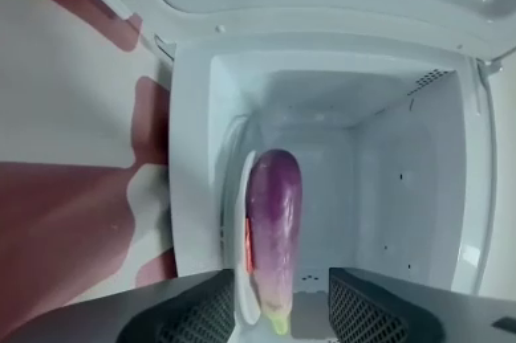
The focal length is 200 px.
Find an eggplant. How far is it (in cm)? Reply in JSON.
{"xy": [273, 194], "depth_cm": 14.8}
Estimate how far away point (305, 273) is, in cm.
37.4
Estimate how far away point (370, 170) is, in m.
0.310
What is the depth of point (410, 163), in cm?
19.7
